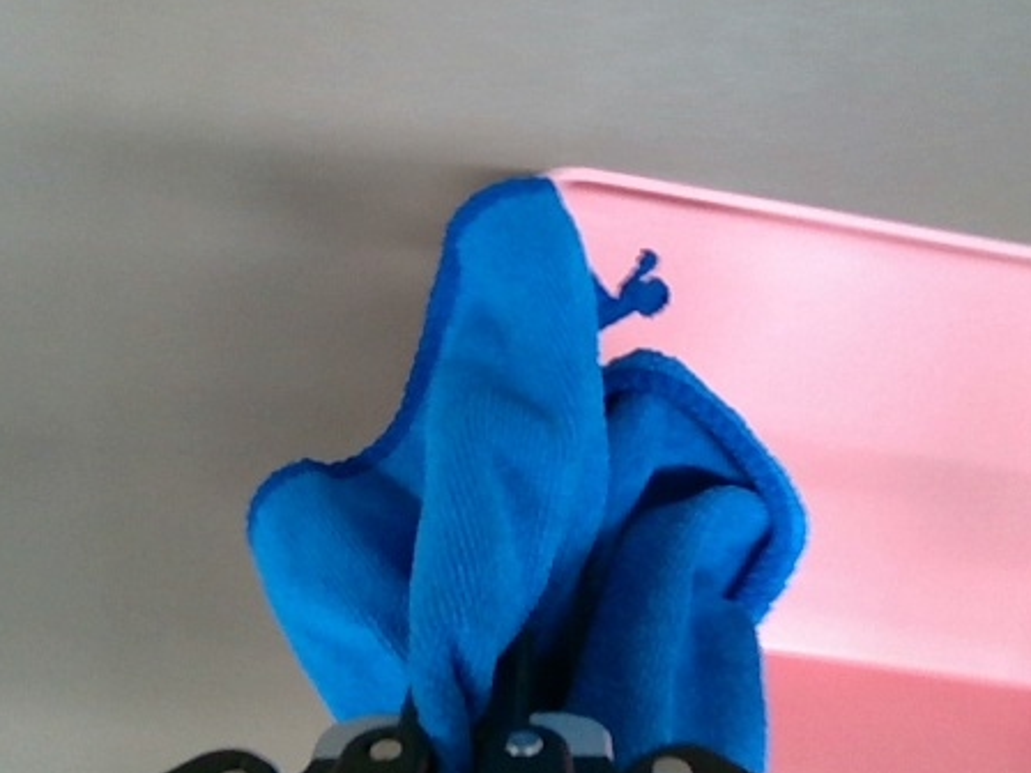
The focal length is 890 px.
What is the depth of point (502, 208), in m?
0.162
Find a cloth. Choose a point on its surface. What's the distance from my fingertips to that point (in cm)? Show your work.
Where the fingertips would meet: pixel (475, 675), depth: about 16.4 cm
Cloth: pixel (546, 495), depth: about 14.3 cm
Ahead = object depth - fingertip depth = 14.3 - 16.4 = -2.1 cm
Right of the fingertips: about 1.3 cm
Down from the fingertips: about -3.7 cm
Straight-line distance = sqrt(ahead^2 + right^2 + down^2) = sqrt((-2.1)^2 + 1.3^2 + (-3.7)^2) = 4.4 cm
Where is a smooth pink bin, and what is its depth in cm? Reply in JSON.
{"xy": [1018, 629], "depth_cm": 44.9}
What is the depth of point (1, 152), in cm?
38.0
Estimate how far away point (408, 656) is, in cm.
14.0
